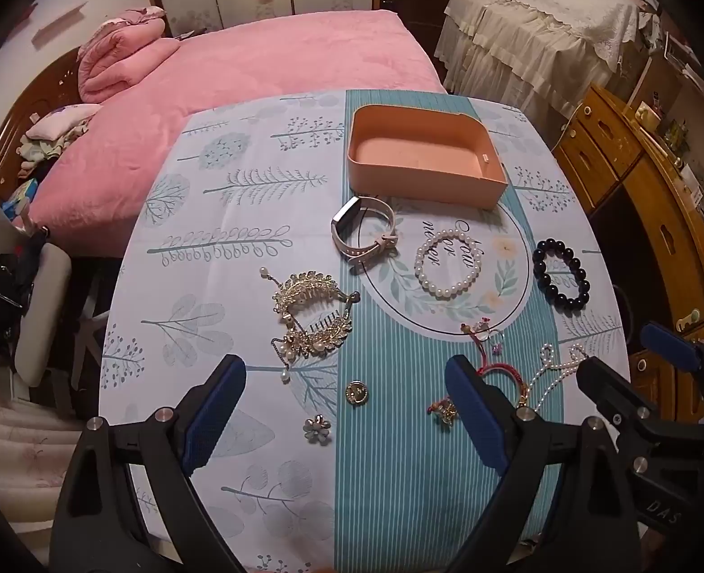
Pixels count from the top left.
From the camera's point of view, is point (253,283) or the empty peach box seen at (425,152) farther away?
empty peach box seen at (425,152)

From the camera's point of view, is point (263,405) or the blue leaf-print cloth seen at (218,264) farther away?
blue leaf-print cloth seen at (218,264)

From the camera's point of view, is the pink bed seen at (263,75) or the pale watch seen at (364,233) farther away?
pink bed

From the camera's point of view, is point (482,277) or point (392,65) farther away?
point (392,65)

